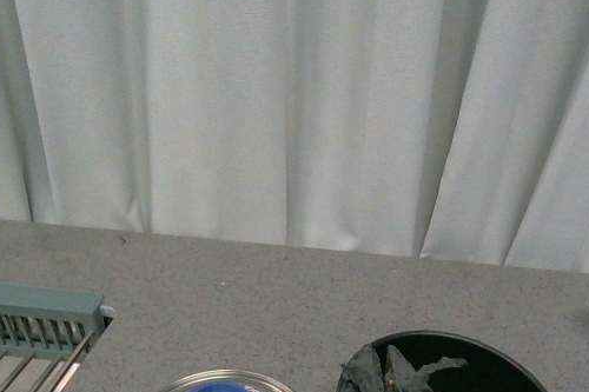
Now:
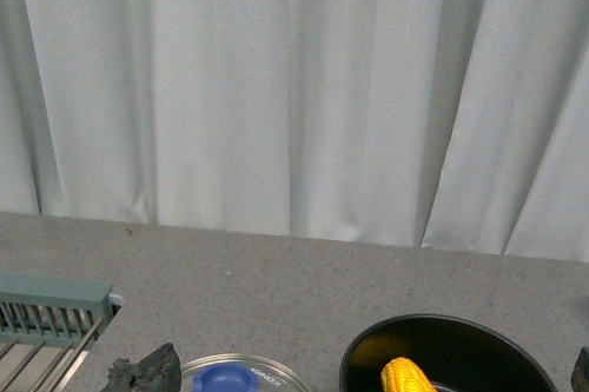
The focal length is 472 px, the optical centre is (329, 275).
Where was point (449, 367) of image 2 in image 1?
[449, 385]
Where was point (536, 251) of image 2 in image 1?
[536, 261]
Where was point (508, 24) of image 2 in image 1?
[509, 32]
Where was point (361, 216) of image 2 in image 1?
[358, 225]
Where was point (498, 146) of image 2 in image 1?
[499, 156]
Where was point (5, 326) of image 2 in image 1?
out of view
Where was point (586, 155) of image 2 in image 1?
[587, 166]
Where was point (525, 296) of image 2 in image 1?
[526, 308]
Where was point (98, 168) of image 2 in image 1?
[91, 176]
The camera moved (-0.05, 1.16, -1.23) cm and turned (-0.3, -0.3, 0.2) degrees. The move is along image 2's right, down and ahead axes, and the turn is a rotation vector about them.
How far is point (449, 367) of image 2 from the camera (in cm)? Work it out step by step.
Match in image 1: (449, 385)
Lens distortion: small
Without the rotation = (449, 385) rotated by (0.3, 0.3, -0.2) degrees = (452, 382)
Shift in y = 382 - 367 = 15 px
Pixels from centre = 382 - 275 = 107 px
Depth = (focal length * move down - pixels from centre * move ahead) / shift = (472 * 1.16 - 107 * (-1.23)) / 15 = (547.52 - (-131.61)) / 15 = 679.13 / 15 = 45.3 cm
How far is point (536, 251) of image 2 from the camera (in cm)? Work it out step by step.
Match in image 1: (536, 261)
Lens distortion: small
Without the rotation = (536, 261) rotated by (0.3, 0.3, -0.2) degrees = (539, 258)
Shift in y = 258 - 251 = 7 px, too small to triangulate
Depth ~ 70.2 cm
